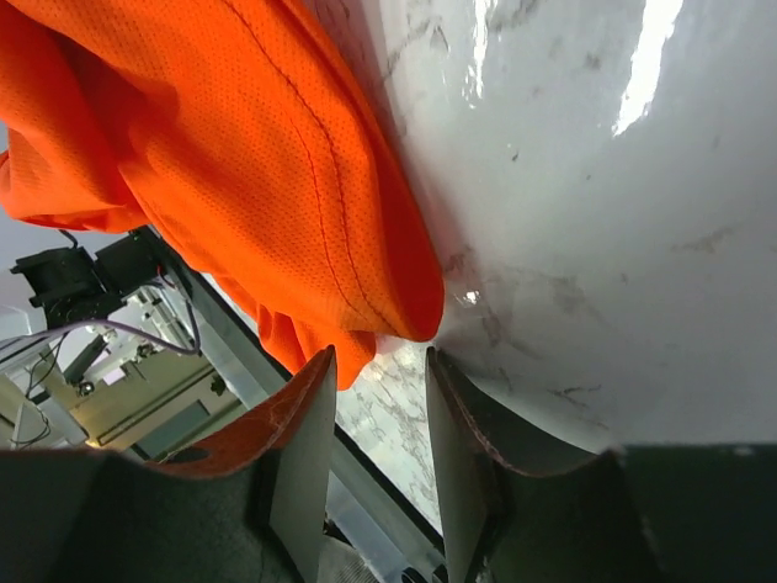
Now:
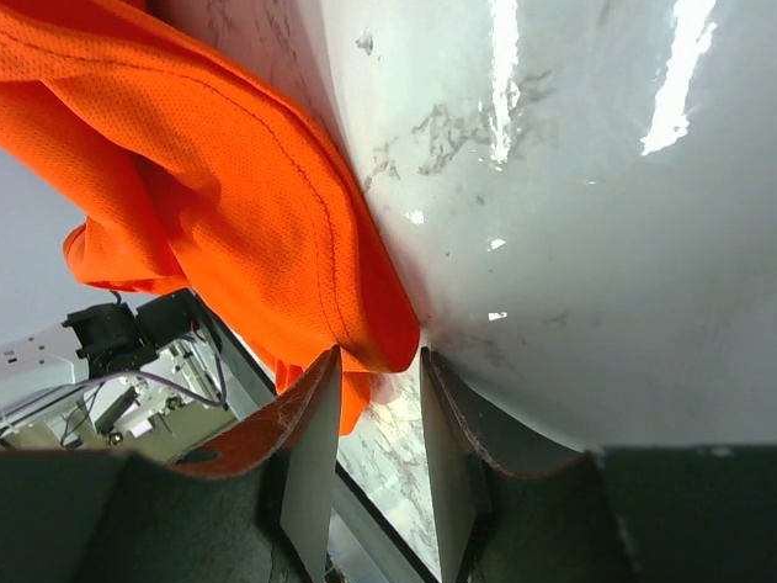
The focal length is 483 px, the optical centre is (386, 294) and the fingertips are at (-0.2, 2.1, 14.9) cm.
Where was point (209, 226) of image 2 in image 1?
[168, 146]
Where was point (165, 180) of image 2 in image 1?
[104, 76]
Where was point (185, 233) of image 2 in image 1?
[137, 154]
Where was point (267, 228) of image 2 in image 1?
[247, 155]
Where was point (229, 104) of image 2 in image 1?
out of view
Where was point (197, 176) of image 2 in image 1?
[147, 76]
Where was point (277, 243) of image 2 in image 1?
[261, 175]
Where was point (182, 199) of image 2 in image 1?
[130, 106]
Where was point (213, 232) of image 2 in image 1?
[174, 155]
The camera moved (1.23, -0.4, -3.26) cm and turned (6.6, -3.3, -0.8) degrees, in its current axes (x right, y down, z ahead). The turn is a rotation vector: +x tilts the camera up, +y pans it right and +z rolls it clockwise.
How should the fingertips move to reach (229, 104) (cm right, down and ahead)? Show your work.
In image 1: out of view, so can't triangulate
Estimated depth ≈ 13.0 cm
Right of the camera = (x − centre x) × depth ÷ focal length = (229 − 386) × 13.0 ÷ 483 = -4.2 cm
Down from the camera = (y − centre y) × depth ÷ focal length = (104 − 294) × 13.0 ÷ 483 = -5.1 cm
Offset = (right, down, depth) − fingertips = (-4.2, -5.1, 13.0) − (-0.2, 2.1, 14.9) = (-4.0, -7.2, -1.9) cm
Between the fingers? no
